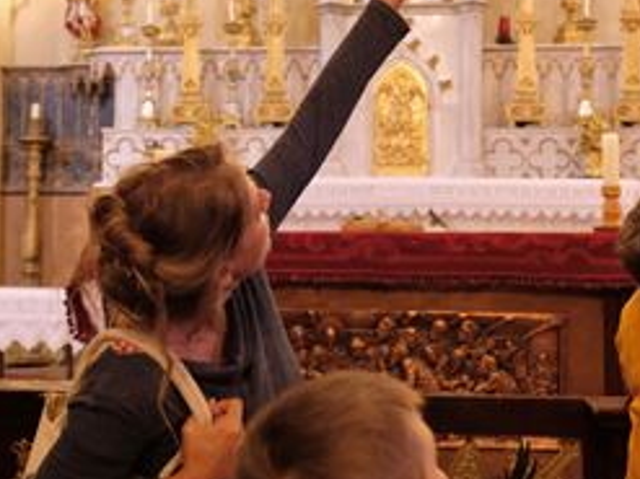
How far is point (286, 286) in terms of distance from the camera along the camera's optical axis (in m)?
5.85

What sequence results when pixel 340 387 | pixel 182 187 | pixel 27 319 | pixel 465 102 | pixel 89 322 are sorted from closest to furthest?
1. pixel 340 387
2. pixel 182 187
3. pixel 89 322
4. pixel 27 319
5. pixel 465 102

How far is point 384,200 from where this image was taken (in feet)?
27.3

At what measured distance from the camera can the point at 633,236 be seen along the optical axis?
108 inches

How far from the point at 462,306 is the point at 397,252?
392 mm

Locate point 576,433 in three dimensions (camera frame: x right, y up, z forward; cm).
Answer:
(61, -46, 294)

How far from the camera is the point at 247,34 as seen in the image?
392 inches

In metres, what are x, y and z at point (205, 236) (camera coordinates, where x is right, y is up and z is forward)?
(-0.15, 0.00, 1.64)

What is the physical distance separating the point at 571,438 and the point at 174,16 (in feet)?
25.0

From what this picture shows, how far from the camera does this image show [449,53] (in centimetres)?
954

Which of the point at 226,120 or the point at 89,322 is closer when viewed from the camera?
the point at 89,322

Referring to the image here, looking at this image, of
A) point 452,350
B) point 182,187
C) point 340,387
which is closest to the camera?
point 340,387

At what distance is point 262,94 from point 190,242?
8324mm

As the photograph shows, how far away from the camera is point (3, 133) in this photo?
10.3 metres

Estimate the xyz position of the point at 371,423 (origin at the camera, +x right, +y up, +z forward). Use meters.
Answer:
(0.05, -0.19, 1.29)

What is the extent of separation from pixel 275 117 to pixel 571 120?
233 cm

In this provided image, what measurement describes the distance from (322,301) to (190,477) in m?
4.28

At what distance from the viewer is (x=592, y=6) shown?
33.3ft

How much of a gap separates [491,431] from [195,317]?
1400 mm

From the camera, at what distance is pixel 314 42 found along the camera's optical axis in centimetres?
1029

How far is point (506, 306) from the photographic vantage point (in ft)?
18.7

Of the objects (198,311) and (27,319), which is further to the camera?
(27,319)

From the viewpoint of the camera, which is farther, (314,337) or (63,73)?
(63,73)
